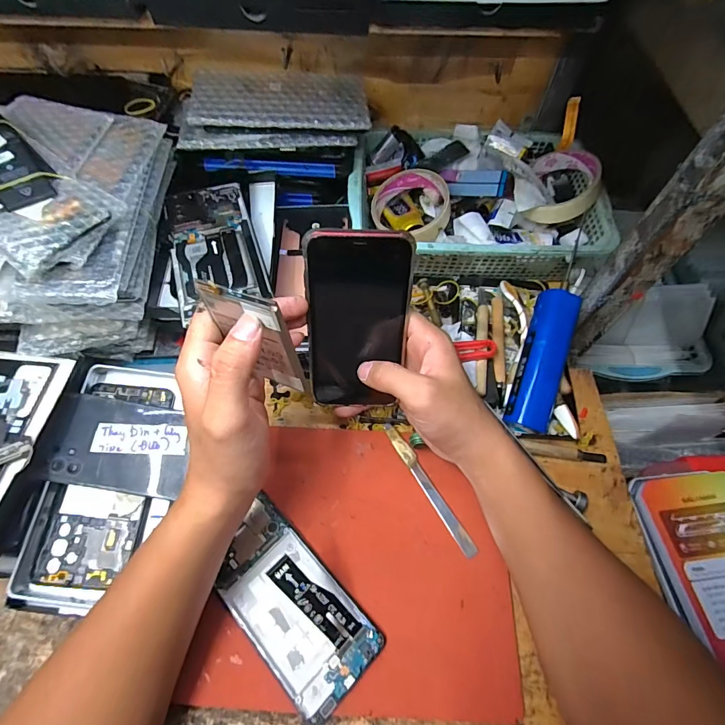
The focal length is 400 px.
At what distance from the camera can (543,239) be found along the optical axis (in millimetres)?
442

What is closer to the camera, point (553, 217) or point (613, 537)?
point (613, 537)

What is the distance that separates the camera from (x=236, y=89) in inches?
15.15

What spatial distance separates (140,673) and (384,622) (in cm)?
16.0

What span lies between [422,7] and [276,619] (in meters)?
0.490

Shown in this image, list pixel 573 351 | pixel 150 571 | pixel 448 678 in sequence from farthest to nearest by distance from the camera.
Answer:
pixel 573 351
pixel 448 678
pixel 150 571

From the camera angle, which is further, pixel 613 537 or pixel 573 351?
pixel 573 351

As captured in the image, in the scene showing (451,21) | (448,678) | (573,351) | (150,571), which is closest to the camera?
(150,571)

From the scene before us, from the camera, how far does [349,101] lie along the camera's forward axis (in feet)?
1.294

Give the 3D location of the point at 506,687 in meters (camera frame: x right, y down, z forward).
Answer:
(0.100, 0.226, 0.279)

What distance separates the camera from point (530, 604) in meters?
0.275

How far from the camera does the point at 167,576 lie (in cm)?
23.9

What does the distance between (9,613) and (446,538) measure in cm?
33.9

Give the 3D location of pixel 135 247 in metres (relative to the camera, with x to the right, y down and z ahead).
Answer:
(-0.186, -0.094, 0.327)

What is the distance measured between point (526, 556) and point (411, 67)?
47.1 centimetres

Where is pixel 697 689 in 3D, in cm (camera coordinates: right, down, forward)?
(19.0, 18.5, 22.6)

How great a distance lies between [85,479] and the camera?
0.314 m

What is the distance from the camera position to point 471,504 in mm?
337

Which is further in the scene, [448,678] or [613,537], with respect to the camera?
[613,537]

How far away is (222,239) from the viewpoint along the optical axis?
0.363m

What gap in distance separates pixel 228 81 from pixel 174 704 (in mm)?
520

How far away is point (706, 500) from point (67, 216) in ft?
1.859

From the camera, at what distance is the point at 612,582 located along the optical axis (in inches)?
10.04
